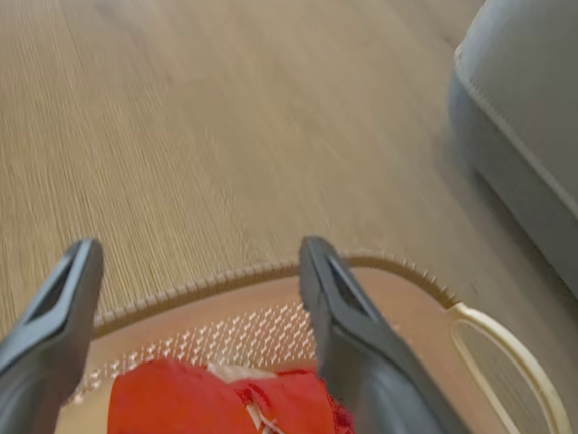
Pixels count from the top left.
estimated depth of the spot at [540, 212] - 0.543m.
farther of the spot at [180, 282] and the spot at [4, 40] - The spot at [4, 40].
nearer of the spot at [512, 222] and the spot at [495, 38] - The spot at [495, 38].
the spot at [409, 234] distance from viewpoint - 0.586m.
